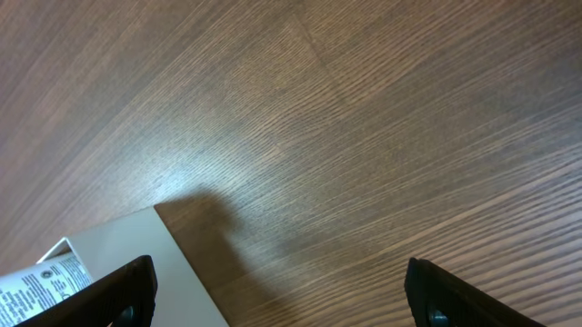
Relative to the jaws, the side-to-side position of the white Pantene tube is twenty-one centimetres left.
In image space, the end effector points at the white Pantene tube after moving down.
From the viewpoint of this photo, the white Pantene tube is twenty-four centimetres away.
